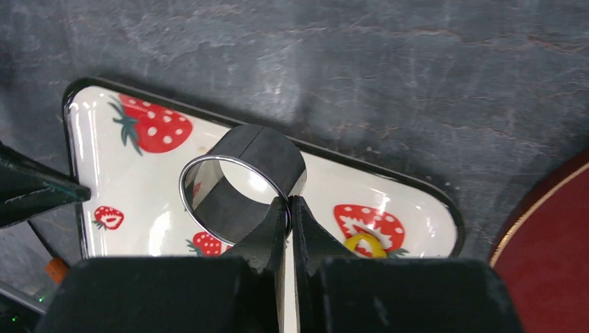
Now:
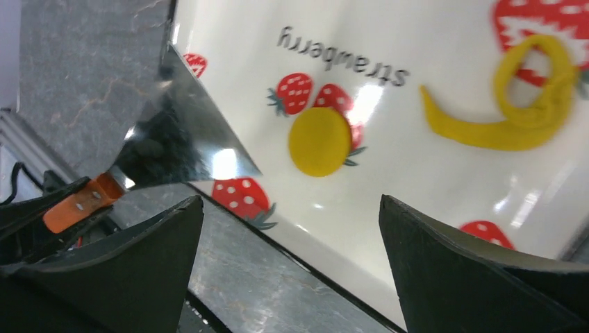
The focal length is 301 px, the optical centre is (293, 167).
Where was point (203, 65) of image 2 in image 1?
[120, 216]
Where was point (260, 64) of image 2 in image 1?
[173, 221]
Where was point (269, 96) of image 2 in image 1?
[188, 245]
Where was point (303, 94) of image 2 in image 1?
[215, 246]
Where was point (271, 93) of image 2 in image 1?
[189, 243]
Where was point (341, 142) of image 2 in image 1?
hidden
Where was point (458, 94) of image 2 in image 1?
hidden
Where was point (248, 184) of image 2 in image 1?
hidden
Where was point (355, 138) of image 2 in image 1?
hidden
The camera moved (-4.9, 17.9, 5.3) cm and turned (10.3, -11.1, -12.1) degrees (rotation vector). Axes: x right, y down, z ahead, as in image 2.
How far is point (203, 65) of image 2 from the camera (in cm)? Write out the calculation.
Same point in image 1: (120, 216)
Lens distortion: small
Corrected for the turn = (120, 216) rotated by (-10.3, 11.1, 12.1) degrees = (175, 236)
Disparity in y = 236 − 65 = 171 px
Pixels from centre = 236 − 167 = 69 px
Depth = (focal length × move down − pixels from centre × move ahead) / disparity = (301 × 17.9 − 69 × 5.3) / 171 = (5387.9 − 365.7) / 171 = 5022.2 / 171 = 29.4 cm
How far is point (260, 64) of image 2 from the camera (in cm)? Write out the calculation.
Same point in image 1: (173, 221)
Lens distortion: small
Corrected for the turn = (173, 221) rotated by (-10.3, 11.1, 12.1) degrees = (219, 254)
Disparity in y = 254 − 64 = 190 px
Pixels from centre = 254 − 167 = 87 px
Depth = (focal length × move down − pixels from centre × move ahead) / disparity = (301 × 17.9 − 87 × 5.3) / 190 = (5387.9 − 461.1) / 190 = 4926.8 / 190 = 25.9 cm
